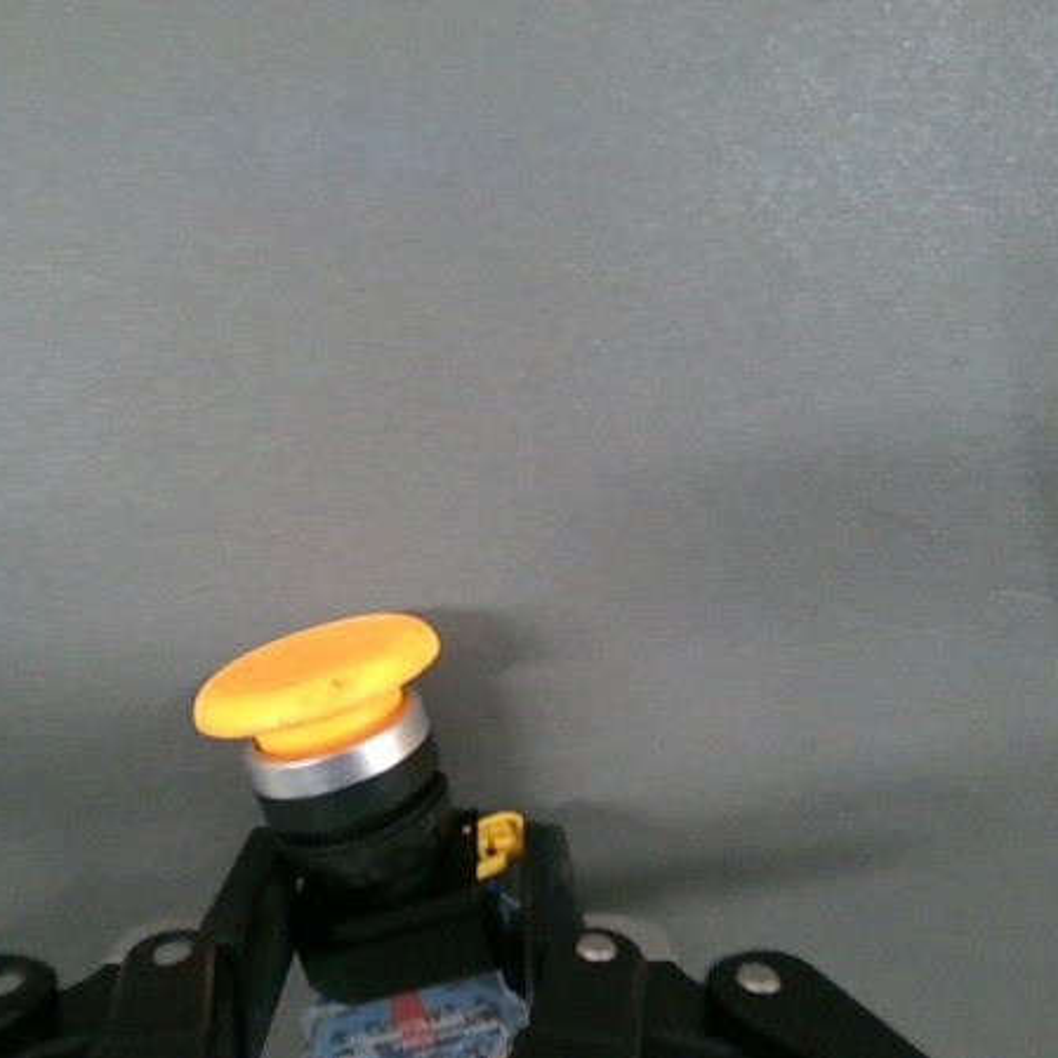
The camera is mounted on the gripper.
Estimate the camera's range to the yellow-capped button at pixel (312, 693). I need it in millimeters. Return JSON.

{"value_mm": 138}

